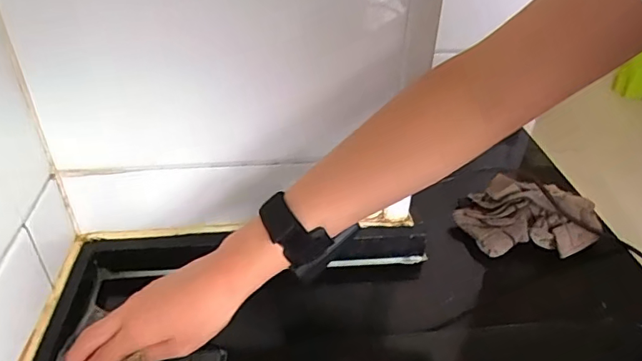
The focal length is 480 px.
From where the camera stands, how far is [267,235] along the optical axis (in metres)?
0.346

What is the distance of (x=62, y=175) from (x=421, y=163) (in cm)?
31.0

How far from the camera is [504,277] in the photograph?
52.5 centimetres

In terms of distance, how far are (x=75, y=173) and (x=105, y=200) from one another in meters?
0.036

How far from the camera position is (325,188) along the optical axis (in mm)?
351

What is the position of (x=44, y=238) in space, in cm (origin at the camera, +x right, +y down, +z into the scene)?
(-26.5, 5.6, 46.3)

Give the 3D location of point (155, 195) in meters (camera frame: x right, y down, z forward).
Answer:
(-0.153, 0.014, 0.449)

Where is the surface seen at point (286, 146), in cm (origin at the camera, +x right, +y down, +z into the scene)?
(-3.1, -3.0, 43.2)

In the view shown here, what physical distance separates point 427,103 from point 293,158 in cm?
14.7

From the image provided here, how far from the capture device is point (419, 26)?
37.5 cm

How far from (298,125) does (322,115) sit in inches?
0.92

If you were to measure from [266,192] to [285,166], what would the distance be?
3.4 cm

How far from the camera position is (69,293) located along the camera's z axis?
1.370 ft

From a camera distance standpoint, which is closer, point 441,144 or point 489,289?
point 441,144

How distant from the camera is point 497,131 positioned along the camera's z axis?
33.8 centimetres

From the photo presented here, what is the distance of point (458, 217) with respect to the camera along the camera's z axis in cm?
53.1

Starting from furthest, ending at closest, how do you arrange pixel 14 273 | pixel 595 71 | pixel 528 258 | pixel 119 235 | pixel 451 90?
1. pixel 528 258
2. pixel 119 235
3. pixel 14 273
4. pixel 451 90
5. pixel 595 71

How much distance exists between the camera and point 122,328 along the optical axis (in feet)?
1.175

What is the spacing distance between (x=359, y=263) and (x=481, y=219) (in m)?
0.145

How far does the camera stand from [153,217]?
18.23 inches

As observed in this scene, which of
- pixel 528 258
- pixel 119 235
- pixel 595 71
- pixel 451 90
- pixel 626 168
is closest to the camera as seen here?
pixel 595 71

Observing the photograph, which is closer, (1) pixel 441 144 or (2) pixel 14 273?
(1) pixel 441 144

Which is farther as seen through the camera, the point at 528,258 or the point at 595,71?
the point at 528,258
